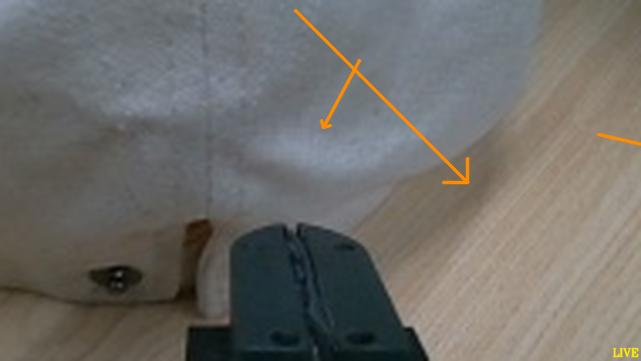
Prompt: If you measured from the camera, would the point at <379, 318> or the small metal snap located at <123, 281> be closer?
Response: The point at <379, 318> sits closer.

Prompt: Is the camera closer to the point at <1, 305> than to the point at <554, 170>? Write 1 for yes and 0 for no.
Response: 1

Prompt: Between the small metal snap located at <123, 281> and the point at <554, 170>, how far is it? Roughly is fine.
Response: Around 108 millimetres.

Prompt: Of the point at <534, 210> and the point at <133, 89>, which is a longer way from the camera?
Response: Probably the point at <534, 210>.

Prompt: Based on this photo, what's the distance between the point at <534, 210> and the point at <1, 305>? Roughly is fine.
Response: About 121 millimetres.

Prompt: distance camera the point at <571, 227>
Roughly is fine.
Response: The camera is 178 millimetres from the point at <571, 227>.

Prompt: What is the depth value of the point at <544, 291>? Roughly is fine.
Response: I'd say 165 millimetres.

